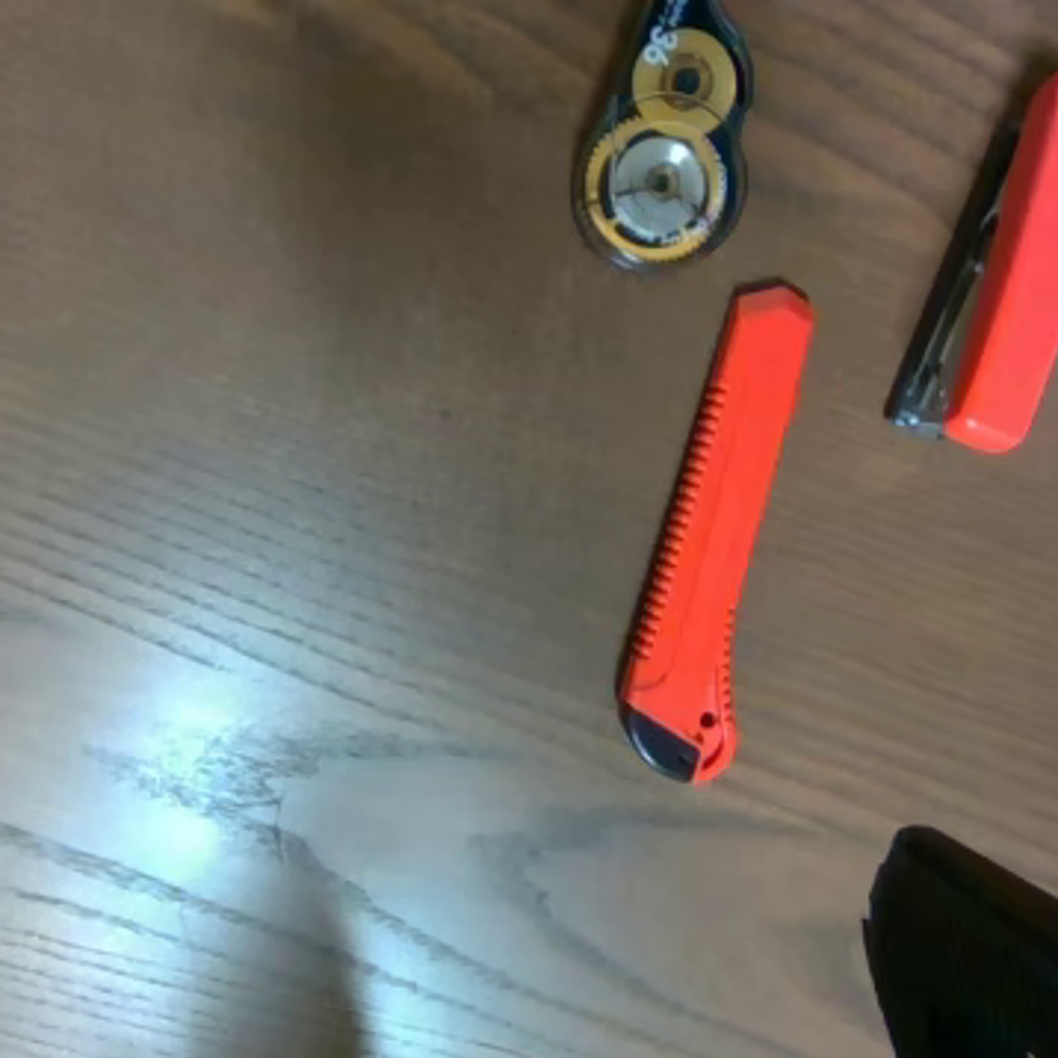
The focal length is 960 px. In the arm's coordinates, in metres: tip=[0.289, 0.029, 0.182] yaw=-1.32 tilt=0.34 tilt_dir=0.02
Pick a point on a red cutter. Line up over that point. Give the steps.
Red cutter: pixel (675, 681)
Spot straight below the gripper: (365, 565)
Error right in the picture ≈ 0.091 m
Error up in the picture ≈ -0.032 m
Picture right, in the arm's axes = (cos(yaw), sin(yaw)) = (cos(-1.32), sin(-1.32)) = (0.248, -0.969)
Picture up, in the arm's axes = (-sin(yaw), cos(yaw)) = (0.969, 0.248)
Move = error right * picture right + error up * picture up = 0.091 * (0.248, -0.969) + (-0.032) * (0.969, 0.248) = (-0.008, -0.096) m
New position = tip + move = (0.289, 0.029) + (-0.008, -0.096) = (0.281, -0.067) m
Distance to move = sqrt((-0.008)^2 + (-0.096)^2) = 0.096 m
Lined up before moving (within 0.02 m)? 0.096 >= 0.02, so no
